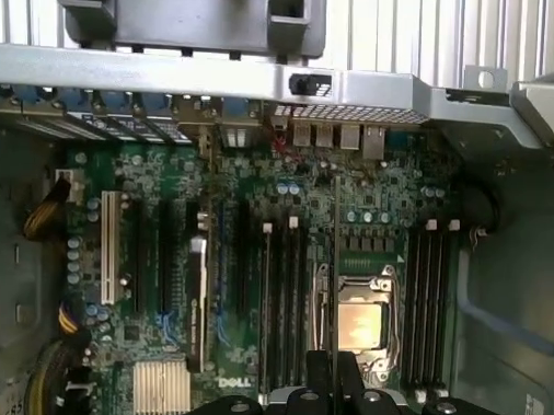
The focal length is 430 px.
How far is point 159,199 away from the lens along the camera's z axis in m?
0.340

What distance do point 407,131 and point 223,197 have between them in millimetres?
159

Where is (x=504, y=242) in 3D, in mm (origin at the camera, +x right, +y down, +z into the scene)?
(168, 26, 308)

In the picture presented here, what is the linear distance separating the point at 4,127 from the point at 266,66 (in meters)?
0.173

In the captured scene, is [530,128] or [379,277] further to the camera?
[379,277]

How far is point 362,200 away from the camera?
360 millimetres

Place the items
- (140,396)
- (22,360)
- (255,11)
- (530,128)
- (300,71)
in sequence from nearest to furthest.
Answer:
(300,71)
(530,128)
(22,360)
(140,396)
(255,11)

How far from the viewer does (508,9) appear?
1.274 ft

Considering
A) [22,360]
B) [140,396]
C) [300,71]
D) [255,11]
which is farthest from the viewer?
[255,11]

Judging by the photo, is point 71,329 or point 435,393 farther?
point 435,393

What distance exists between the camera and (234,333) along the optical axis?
0.353 metres

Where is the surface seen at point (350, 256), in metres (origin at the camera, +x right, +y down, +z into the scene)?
(0.062, 0.042, 0.359)

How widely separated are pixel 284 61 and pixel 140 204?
0.549 feet

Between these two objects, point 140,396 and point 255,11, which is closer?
point 140,396

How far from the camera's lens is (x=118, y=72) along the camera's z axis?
195 mm

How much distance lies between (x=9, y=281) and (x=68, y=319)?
5.1cm

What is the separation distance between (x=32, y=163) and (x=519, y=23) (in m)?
0.421

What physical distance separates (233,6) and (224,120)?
0.559ft

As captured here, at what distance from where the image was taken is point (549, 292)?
9.85 inches

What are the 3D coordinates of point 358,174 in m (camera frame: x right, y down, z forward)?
(0.068, -0.027, 0.357)

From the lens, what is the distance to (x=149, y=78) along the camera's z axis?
19.6 cm

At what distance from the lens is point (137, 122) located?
0.839 feet

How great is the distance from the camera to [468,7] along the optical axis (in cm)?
38.5
